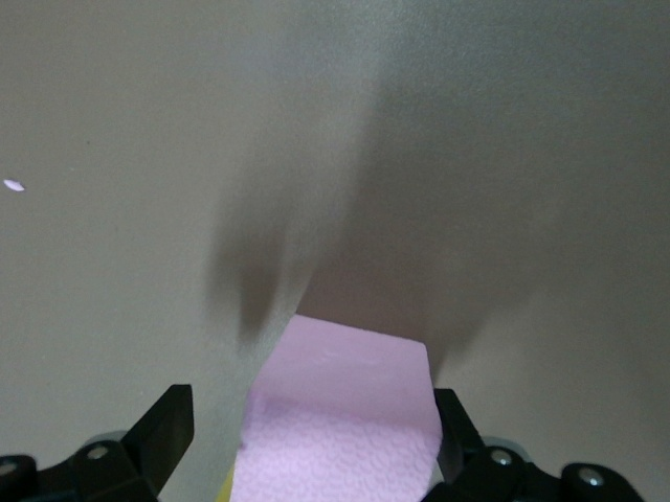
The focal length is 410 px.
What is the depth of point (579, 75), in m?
0.15
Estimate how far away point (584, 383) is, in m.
0.17
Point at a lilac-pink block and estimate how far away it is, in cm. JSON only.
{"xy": [342, 426], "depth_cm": 12.0}
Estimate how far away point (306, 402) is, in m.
0.12
